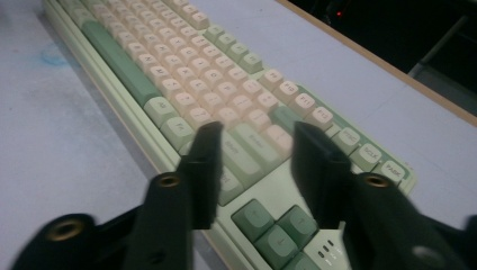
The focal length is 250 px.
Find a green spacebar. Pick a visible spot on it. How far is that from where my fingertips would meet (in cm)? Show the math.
Where the fingertips would meet: at (257, 149), depth: about 11.2 cm
Green spacebar: at (140, 87), depth: about 18.2 cm
Ahead = object depth - fingertip depth = 18.2 - 11.2 = 7.0 cm
Right of the fingertips: about -8.2 cm
Down from the fingertips: about -4.2 cm
Straight-line distance = sqrt(ahead^2 + right^2 + down^2) = sqrt(7.0^2 + (-8.2)^2 + (-4.2)^2) = 11.6 cm
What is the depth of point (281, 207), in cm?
14.9
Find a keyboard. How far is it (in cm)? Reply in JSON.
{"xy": [181, 78], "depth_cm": 20.1}
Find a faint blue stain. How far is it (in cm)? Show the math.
Position in the image: (53, 59)
Edge pixels: (46, 62), (61, 52)
Size in the image = sqrt((61 - 46)^2 + (62 - 52)^2) = 18 px
True size: about 1.6 cm
Depth = focal length * true size / size in the image = 250 * 1.6 / 18 = 22.2 cm
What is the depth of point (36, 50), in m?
0.22
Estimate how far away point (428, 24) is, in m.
1.32
